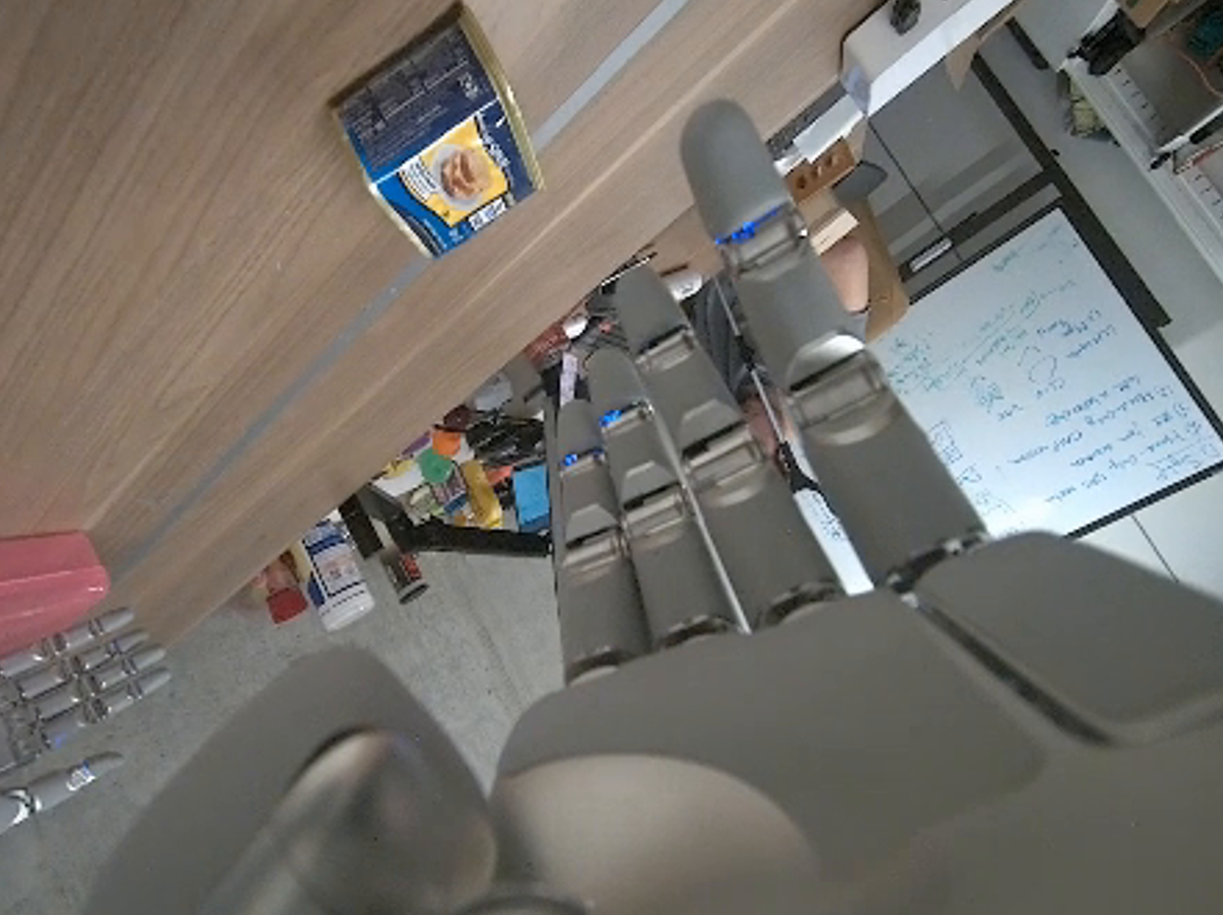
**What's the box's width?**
To fit around the box, the fingers should spread 7.9 cm.

